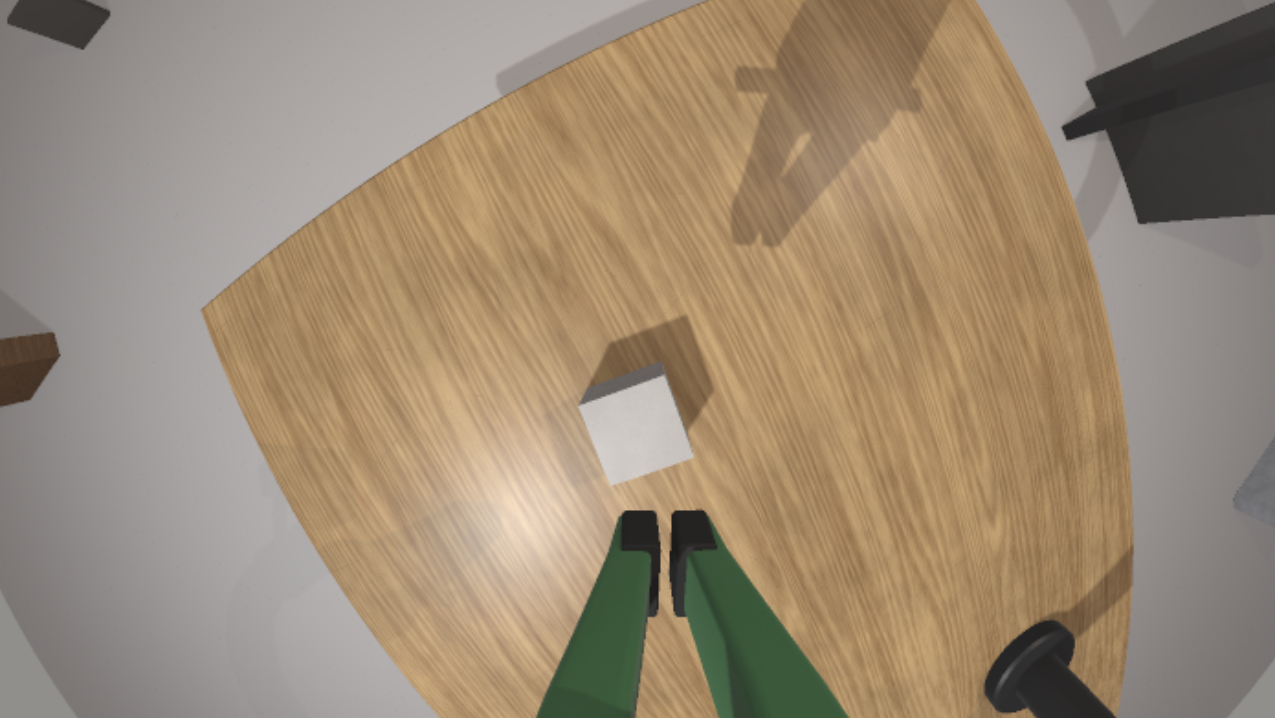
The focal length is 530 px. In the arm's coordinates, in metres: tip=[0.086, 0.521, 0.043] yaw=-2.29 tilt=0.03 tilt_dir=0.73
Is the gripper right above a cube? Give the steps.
Cube: pixel (635, 425)
Where the gripper would land: (654, 428)
Error right in the image ≈ -0.010 m
Error up in the image ≈ 0.002 m
Image right, in the arm's axes = (cos(yaw), sin(yaw)) = (cos(-2.29), sin(-2.29)) = (-0.659, -0.752)
Image up, in the arm's axes = (-sin(yaw), cos(yaw)) = (0.752, -0.659)
Move = error right · image right + error up · image up = -0.010 · (-0.659, -0.752) + 0.002 · (0.752, -0.659) = (0.008, 0.006) m
Goal = tip + move = (0.086, 0.521) + (0.008, 0.006) = (0.094, 0.527) m
Length of the move = √(0.008² + 0.006²) = 0.010 m
Lined up (within 0.02 m)? 0.010 < 0.02, so yes
